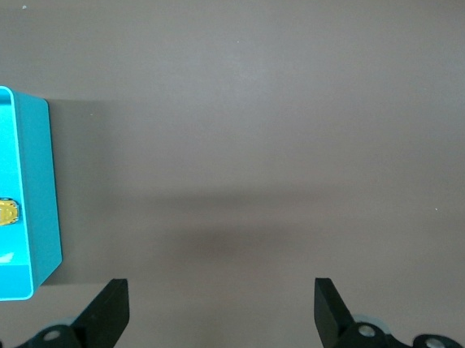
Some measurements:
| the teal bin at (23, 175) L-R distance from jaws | 31.2 cm to the left |
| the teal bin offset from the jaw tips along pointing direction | 29.8 cm |
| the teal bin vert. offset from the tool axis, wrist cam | 2.0 cm up |
